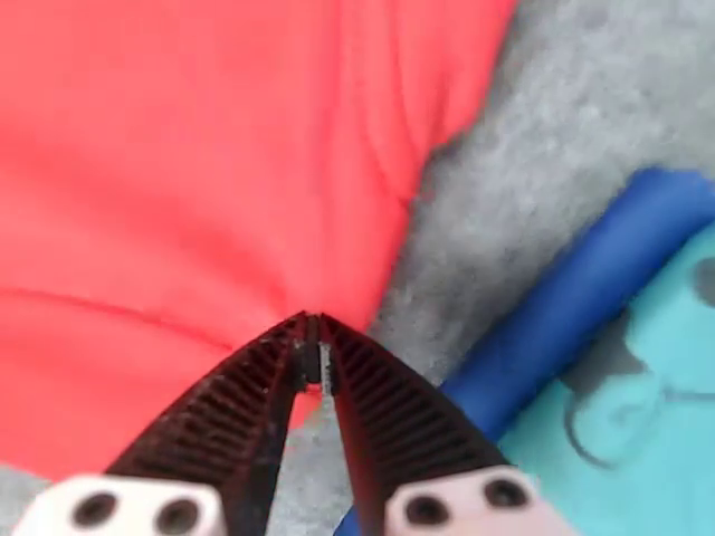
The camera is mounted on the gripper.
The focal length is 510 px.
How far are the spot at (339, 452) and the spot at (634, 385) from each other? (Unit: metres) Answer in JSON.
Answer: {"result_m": 0.094}
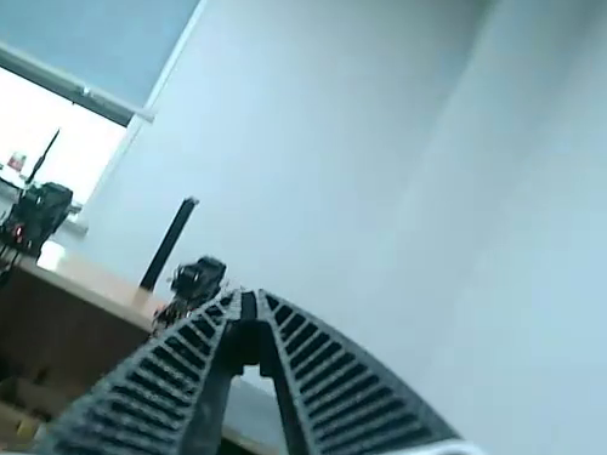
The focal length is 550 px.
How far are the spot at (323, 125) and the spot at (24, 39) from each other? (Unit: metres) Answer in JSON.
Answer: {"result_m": 1.342}
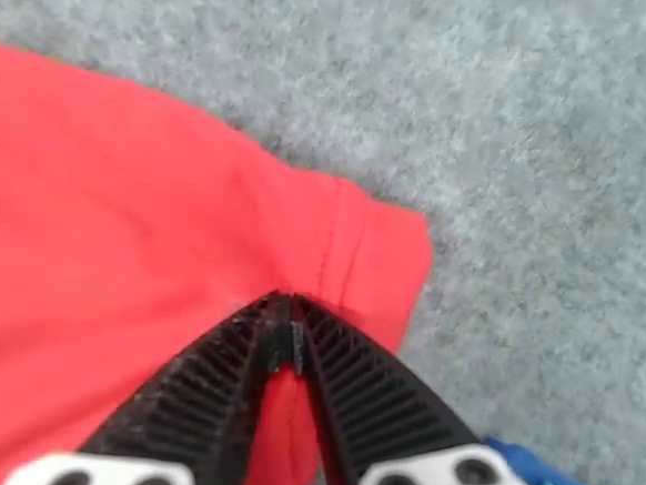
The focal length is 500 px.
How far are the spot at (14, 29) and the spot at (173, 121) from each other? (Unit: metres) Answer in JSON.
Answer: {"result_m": 0.040}
